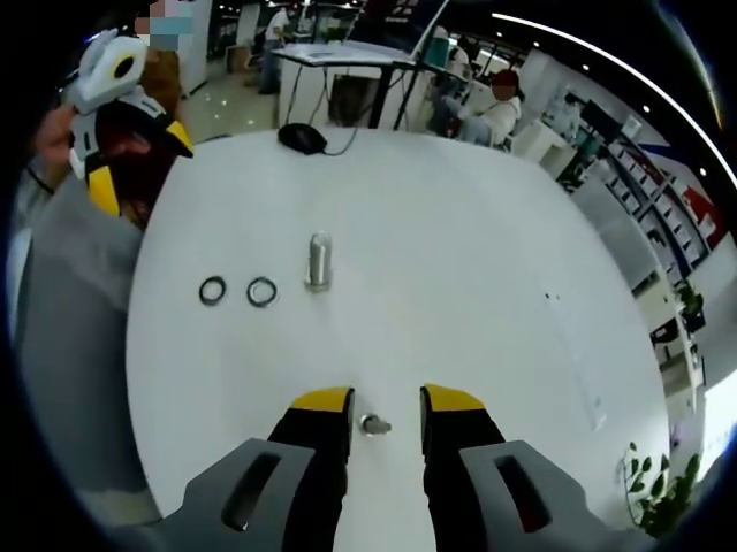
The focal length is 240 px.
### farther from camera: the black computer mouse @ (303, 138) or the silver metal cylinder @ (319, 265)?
the black computer mouse

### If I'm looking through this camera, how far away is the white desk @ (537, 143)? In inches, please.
88.1 inches

